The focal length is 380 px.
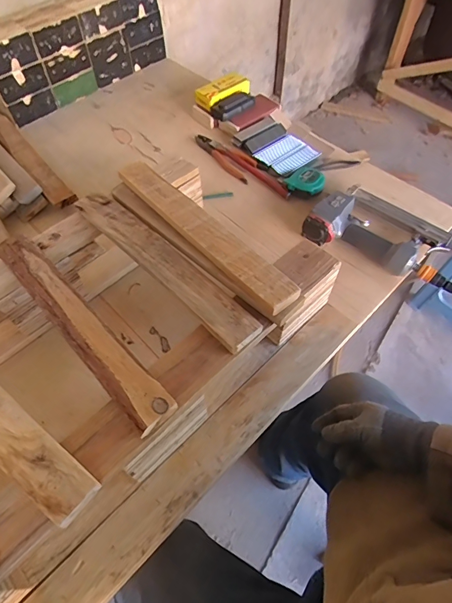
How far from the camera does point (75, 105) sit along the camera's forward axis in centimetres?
95.5

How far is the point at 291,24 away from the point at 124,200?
1.190m

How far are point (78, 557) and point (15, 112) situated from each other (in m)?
0.911

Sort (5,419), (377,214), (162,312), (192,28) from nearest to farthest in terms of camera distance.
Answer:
(5,419), (162,312), (377,214), (192,28)

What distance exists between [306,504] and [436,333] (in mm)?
663

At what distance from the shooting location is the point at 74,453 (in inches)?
16.05

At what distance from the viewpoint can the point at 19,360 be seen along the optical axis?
1.975ft

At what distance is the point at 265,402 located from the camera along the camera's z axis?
0.539 m

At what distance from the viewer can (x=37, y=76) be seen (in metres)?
0.866

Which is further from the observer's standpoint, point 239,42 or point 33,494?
point 239,42

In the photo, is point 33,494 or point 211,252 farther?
point 211,252

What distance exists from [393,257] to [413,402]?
65.1cm

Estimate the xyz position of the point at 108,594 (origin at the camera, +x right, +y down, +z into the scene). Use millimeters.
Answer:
(-128, 320, 419)

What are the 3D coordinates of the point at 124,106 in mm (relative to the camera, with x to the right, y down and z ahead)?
(-253, -483, 954)

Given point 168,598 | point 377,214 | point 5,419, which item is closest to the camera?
point 5,419

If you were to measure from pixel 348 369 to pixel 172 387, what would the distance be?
0.876 meters

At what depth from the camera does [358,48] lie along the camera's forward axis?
5.448 ft

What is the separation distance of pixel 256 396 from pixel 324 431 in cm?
11.5

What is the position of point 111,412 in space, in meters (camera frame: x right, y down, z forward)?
(-0.128, 0.124, 0.429)

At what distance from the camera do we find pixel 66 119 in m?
0.927

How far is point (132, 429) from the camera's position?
0.415 m

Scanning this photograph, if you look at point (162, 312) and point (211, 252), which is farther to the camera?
point (162, 312)

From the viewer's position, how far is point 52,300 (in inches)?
19.32
